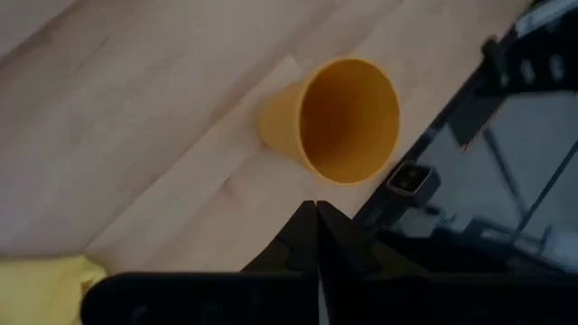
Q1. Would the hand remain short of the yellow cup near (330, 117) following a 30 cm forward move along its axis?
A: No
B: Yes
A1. A

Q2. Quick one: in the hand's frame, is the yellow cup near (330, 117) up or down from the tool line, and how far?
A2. up: 0.5 cm

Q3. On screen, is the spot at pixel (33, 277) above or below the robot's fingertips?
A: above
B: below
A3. B

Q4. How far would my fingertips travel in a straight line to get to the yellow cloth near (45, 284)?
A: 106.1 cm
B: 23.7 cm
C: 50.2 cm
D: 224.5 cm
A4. B

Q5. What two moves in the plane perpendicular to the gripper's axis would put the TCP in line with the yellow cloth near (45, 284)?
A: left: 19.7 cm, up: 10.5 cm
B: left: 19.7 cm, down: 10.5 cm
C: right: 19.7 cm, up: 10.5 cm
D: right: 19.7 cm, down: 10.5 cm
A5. B

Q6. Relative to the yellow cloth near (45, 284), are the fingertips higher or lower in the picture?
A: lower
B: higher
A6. B

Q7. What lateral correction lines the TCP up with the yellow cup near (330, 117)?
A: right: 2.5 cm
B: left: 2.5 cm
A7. A

